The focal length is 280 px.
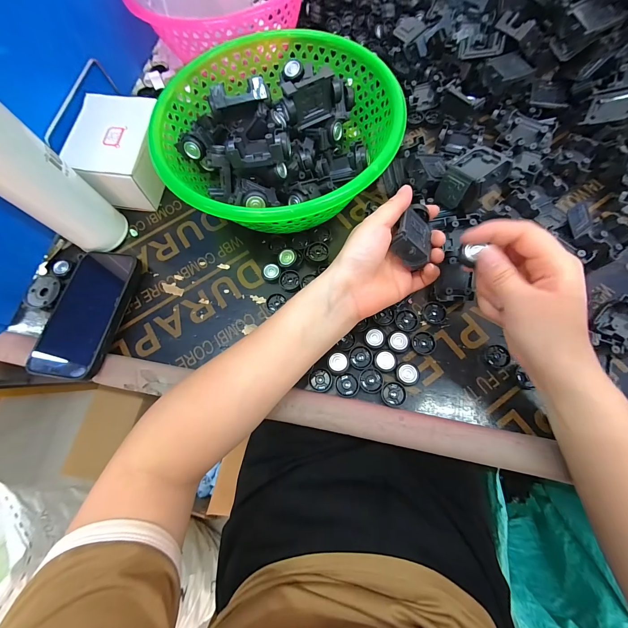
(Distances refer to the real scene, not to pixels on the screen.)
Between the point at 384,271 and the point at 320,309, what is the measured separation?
7.9 centimetres

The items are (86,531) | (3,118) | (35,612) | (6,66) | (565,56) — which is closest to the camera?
(35,612)

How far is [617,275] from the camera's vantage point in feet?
0.999

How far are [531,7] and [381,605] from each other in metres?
0.664

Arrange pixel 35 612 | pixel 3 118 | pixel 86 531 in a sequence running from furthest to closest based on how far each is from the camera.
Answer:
pixel 3 118 → pixel 86 531 → pixel 35 612

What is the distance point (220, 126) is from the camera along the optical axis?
0.318 m

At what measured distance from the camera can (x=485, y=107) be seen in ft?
1.269

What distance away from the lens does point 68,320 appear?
1.000 ft

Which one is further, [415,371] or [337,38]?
[337,38]

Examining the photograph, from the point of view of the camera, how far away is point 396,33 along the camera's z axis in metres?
0.406

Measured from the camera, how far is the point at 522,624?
0.427 meters

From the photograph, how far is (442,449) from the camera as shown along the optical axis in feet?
0.845

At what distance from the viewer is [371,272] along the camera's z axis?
0.235 meters

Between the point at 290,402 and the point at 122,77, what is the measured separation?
51.6 centimetres

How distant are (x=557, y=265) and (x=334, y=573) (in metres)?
0.335

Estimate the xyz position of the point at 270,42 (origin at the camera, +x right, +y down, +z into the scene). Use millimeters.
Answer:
(-51, -322, 333)

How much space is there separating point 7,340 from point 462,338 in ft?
1.666

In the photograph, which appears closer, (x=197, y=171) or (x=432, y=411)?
(x=432, y=411)

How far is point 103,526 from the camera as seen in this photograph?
18.9 cm

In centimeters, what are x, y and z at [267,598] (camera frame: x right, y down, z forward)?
(-4.1, 24.8, 24.5)

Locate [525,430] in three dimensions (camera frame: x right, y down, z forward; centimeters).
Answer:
(20.1, 11.1, 26.7)

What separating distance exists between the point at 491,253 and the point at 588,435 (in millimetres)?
150
